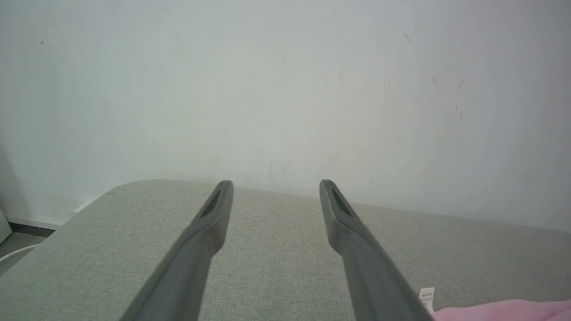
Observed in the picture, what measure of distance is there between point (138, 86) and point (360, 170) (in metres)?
0.553

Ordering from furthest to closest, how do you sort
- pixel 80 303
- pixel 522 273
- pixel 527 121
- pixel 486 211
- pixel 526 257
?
pixel 486 211, pixel 527 121, pixel 526 257, pixel 522 273, pixel 80 303

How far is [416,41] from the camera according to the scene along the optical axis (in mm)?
429

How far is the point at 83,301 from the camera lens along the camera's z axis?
0.198 m

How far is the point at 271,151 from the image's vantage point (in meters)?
0.538

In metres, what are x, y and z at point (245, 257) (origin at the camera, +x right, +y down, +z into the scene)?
(-0.045, 0.123, 0.262)

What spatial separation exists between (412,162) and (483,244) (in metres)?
0.235

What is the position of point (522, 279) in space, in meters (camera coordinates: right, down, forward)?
(0.330, 0.173, 0.281)

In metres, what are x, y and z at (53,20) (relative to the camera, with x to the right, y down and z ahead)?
(-0.469, -0.275, 0.417)

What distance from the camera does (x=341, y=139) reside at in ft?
1.708

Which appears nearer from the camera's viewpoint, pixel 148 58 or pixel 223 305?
pixel 223 305

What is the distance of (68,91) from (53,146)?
0.173 meters

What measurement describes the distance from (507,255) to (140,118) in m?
0.753

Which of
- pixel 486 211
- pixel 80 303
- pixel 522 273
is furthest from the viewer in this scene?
pixel 486 211

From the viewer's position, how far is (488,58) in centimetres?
43.7

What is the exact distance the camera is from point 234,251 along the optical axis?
0.269 meters

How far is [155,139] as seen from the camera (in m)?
0.529

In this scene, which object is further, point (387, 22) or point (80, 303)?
point (387, 22)

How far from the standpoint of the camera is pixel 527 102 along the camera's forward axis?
0.473 metres

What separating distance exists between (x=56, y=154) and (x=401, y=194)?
0.915m

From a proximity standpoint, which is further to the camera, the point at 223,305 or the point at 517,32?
the point at 517,32

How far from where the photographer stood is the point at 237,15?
0.416 meters

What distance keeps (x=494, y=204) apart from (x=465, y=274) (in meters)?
0.475
